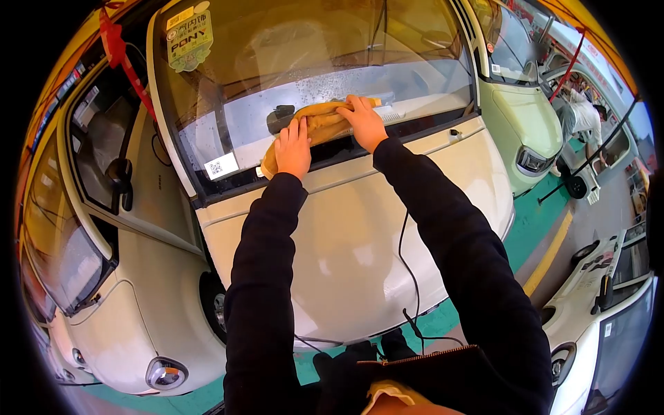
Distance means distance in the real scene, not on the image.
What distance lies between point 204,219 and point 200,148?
0.35 m

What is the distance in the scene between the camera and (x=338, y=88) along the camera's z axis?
46.5 cm

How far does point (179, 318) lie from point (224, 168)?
28.29 inches

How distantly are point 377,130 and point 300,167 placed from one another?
178 millimetres

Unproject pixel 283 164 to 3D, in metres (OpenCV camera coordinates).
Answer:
(-0.113, -0.118, 0.415)

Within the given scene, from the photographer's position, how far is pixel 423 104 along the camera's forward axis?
0.62m

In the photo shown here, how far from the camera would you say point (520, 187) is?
3.419 ft

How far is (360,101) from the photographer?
0.41 m

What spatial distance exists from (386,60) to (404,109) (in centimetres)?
59.7

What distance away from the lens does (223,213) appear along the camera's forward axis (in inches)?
20.72

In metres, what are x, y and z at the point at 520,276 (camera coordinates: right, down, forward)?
(1.888, 0.558, 1.548)

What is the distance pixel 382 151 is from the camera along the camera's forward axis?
38.2cm

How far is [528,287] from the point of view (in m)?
1.27

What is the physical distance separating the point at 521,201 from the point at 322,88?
6.726ft

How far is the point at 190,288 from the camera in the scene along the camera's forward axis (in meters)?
0.79

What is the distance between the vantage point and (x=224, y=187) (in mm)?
527

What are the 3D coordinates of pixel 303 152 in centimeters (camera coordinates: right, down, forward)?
(-7.6, -14.7, 43.0)
